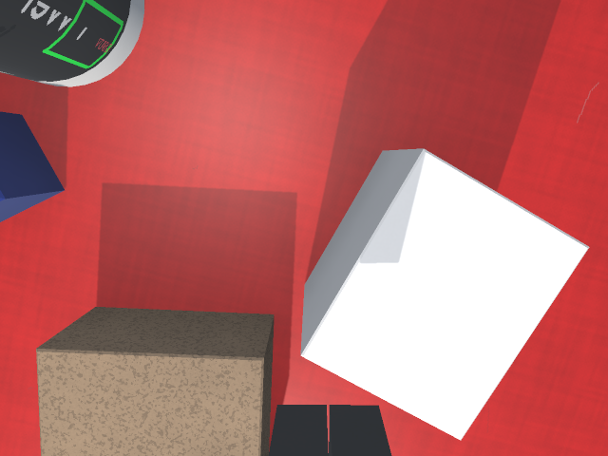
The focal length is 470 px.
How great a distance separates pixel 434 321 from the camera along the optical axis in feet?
0.446

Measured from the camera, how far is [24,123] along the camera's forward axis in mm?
202

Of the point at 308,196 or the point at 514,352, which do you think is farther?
the point at 308,196

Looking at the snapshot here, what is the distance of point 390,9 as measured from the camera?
0.196m

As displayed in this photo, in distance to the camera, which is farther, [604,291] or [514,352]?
[604,291]

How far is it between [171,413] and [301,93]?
5.43 inches

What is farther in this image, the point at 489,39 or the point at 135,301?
the point at 135,301

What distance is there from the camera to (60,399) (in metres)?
0.173

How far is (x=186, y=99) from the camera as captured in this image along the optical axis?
20.3 centimetres

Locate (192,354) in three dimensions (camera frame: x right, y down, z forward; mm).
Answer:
(-40, 46, 171)

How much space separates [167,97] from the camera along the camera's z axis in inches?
7.99

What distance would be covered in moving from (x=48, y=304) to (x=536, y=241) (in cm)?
20.5

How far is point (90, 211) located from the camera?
0.211 metres

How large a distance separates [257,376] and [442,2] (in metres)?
0.169

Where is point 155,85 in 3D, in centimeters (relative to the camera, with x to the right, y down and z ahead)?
(-6.4, -6.1, 20.2)

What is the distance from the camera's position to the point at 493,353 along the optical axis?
13.7 centimetres

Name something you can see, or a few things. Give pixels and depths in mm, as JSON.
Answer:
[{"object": "box", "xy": [157, 384], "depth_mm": 172}, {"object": "block", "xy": [431, 288], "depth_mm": 134}]

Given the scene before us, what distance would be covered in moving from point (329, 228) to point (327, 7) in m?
0.094
